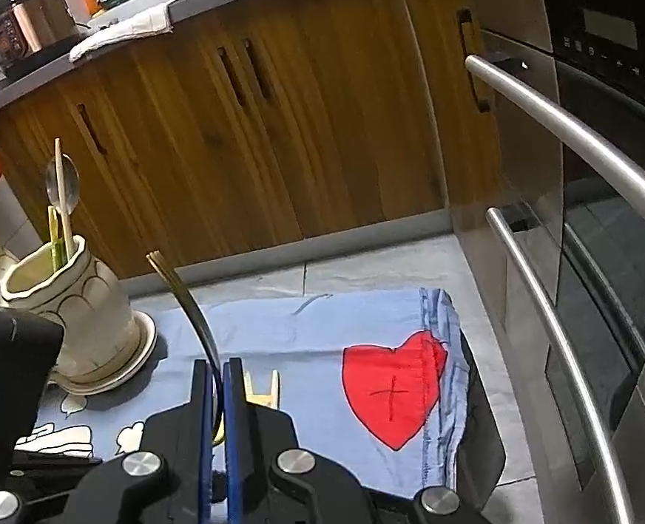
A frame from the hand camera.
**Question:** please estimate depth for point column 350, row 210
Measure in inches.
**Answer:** 47.8

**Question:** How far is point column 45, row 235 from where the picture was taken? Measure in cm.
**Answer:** 123.3

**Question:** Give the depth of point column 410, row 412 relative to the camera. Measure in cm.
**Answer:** 26.4

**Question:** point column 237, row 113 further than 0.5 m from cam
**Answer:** yes

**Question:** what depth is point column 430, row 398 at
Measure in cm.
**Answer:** 26.8

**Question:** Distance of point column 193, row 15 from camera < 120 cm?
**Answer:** yes

